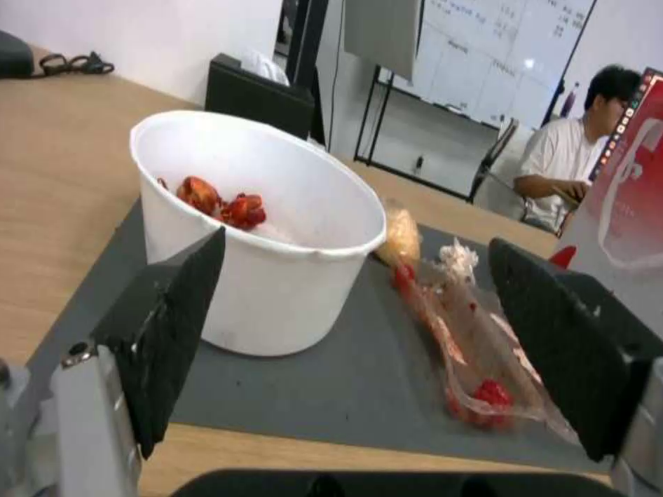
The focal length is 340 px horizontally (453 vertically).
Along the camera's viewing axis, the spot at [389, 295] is 42.6 cm out.
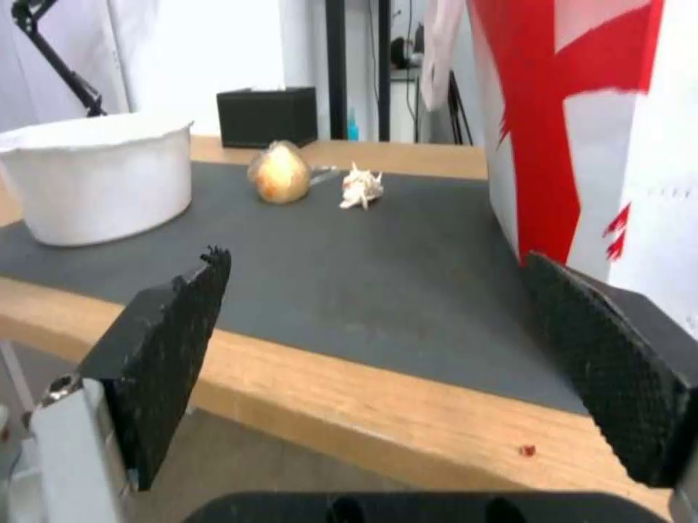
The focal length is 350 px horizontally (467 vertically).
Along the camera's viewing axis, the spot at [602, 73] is 18.8 cm out.
